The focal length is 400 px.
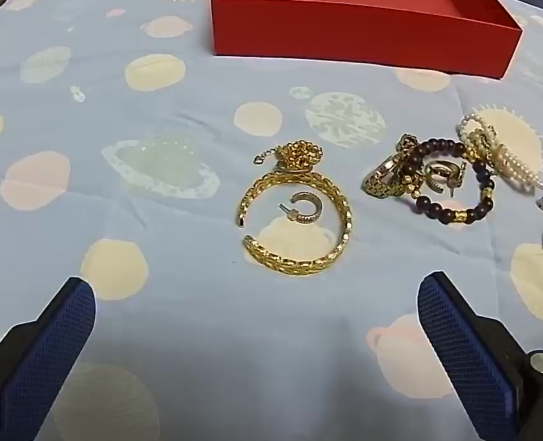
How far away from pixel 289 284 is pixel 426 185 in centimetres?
10.2

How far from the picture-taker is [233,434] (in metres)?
0.146

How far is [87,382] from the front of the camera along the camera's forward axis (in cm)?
15.2

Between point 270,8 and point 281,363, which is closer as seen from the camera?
point 281,363

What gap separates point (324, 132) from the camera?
0.238 metres

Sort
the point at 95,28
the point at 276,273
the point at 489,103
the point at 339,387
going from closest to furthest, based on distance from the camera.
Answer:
1. the point at 339,387
2. the point at 276,273
3. the point at 489,103
4. the point at 95,28

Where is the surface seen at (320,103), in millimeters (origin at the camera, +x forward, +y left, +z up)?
(253, -33, 76)

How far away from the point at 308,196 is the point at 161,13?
9.11 inches

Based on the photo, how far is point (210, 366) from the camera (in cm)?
16.2

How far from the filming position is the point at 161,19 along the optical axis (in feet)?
1.008

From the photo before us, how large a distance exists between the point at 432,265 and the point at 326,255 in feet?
0.180

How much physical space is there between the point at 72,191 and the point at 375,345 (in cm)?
17.6

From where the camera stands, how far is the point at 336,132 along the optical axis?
0.781ft

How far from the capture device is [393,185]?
21.1 centimetres

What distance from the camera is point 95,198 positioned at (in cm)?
20.4

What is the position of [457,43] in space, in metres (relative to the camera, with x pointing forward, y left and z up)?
(0.257, -0.142, 0.128)

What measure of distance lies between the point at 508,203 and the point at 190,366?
199mm

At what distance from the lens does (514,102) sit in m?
0.267

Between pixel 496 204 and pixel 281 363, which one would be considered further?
pixel 496 204

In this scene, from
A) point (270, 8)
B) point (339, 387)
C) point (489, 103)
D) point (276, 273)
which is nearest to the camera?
point (339, 387)

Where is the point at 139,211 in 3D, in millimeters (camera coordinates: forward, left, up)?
(201, 68, 4)

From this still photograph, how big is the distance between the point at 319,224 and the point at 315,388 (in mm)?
82

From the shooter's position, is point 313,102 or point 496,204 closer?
point 496,204
